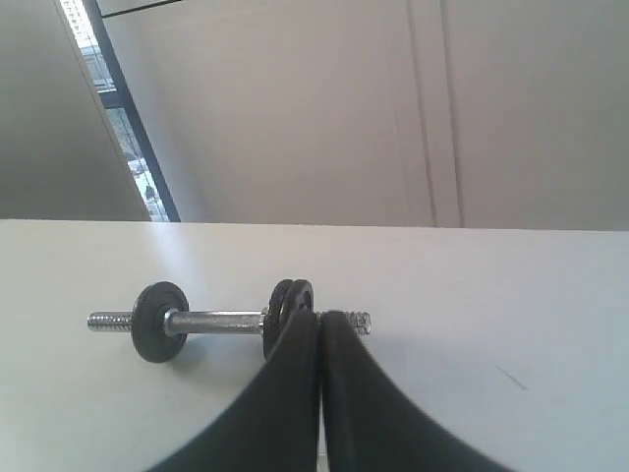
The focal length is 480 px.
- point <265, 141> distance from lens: 113.1 cm
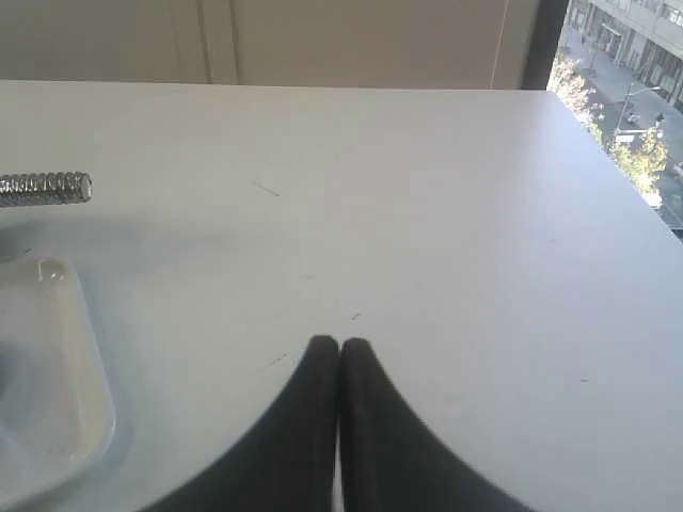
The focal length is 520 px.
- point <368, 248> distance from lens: 39.7 cm
